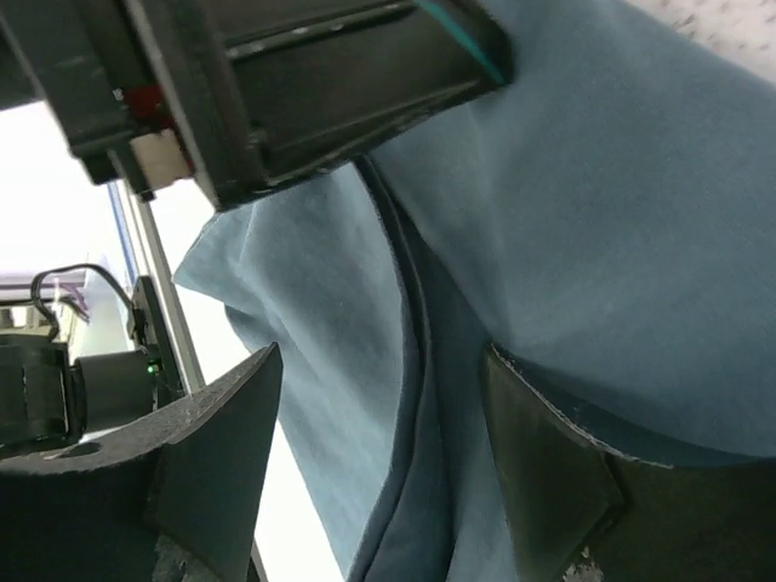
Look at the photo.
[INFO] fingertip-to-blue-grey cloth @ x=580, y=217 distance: 71 millimetres
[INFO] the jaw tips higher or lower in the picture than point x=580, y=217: lower
